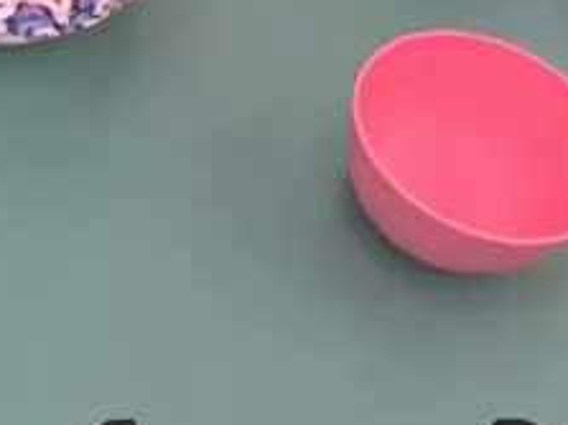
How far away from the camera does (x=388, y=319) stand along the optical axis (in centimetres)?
45.8

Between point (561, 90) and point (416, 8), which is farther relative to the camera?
point (416, 8)

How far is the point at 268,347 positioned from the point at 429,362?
8.9 cm

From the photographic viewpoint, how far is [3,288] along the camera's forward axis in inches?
16.39

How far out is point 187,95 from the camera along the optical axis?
0.533 m

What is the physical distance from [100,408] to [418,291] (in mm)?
194

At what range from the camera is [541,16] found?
659 mm

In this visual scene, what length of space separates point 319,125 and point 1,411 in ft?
0.890

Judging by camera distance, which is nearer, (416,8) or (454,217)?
(454,217)

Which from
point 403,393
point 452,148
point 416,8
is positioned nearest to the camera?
point 403,393

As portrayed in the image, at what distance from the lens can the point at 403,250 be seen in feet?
1.503

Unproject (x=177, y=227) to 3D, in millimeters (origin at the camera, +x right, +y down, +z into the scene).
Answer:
(-61, 9, 466)

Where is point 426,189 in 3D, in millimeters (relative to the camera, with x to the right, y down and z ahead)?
(84, -12, 501)

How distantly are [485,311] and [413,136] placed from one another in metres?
0.113

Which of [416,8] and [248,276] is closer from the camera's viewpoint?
[248,276]

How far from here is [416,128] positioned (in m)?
0.509

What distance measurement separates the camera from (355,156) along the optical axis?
1.472 feet

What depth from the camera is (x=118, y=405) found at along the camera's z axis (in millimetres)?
388

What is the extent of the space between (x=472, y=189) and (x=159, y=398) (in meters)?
0.229

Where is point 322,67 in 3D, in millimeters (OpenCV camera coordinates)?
(25, -96, 575)

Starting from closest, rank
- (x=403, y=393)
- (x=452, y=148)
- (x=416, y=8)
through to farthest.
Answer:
(x=403, y=393)
(x=452, y=148)
(x=416, y=8)

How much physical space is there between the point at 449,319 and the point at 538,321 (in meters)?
0.055

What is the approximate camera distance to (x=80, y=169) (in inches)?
18.81
